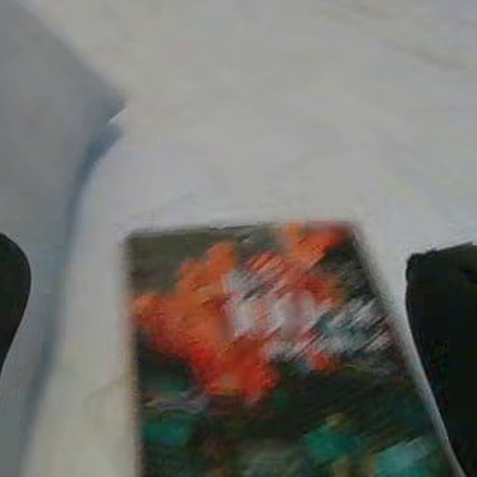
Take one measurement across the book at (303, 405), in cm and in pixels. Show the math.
Actual size ~ 13.4 cm
Edges: (138, 415), (423, 398)
Apparent size = sqrt((423 - 138)**2 + (415 - 398)**2) = 286 px
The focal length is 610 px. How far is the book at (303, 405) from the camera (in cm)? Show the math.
Depth = focal length * actual size / apparent size = 610 * 13.4 / 286 = 28.6 cm
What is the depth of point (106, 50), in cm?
53.1
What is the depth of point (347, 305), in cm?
32.4
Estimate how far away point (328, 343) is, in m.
0.304
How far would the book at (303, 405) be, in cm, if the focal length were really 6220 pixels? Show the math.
Depth = focal length * actual size / apparent size = 6220 * 13.4 / 286 = 291.4 cm
